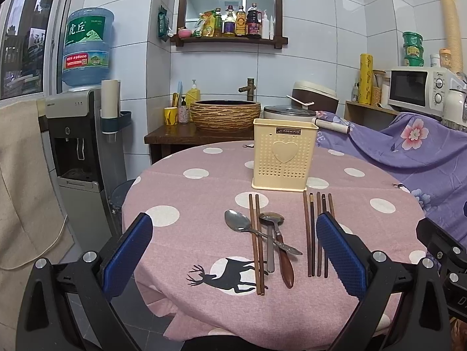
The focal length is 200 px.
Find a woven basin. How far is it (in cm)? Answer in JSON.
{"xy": [212, 115], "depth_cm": 94.7}
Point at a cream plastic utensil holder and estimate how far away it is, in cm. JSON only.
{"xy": [283, 146], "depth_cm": 42.8}
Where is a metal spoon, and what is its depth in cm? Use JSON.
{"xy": [237, 222], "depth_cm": 33.5}
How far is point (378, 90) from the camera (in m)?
1.058
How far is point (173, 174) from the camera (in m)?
0.539
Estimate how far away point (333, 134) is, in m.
0.912
